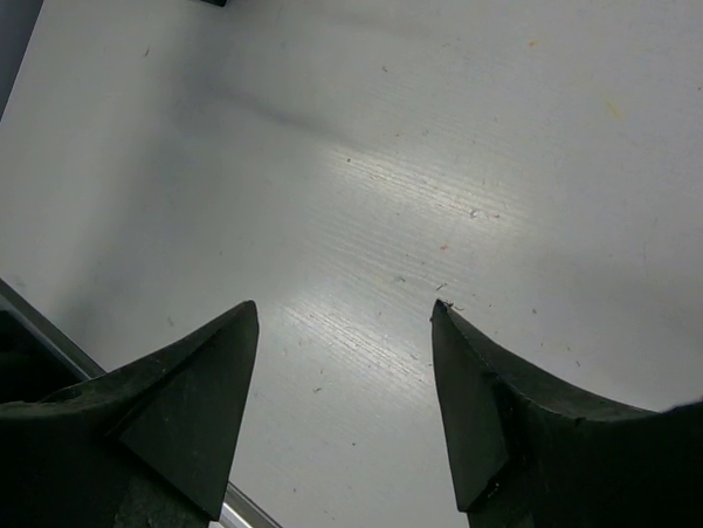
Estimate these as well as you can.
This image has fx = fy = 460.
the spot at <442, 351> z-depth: 12.4 cm
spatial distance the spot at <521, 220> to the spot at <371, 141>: 12.9 cm
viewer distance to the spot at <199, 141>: 43.4 cm
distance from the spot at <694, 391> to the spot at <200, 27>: 49.7 cm
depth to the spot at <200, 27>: 44.8 cm
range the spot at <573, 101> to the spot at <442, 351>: 24.4 cm
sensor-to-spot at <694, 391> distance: 25.3 cm
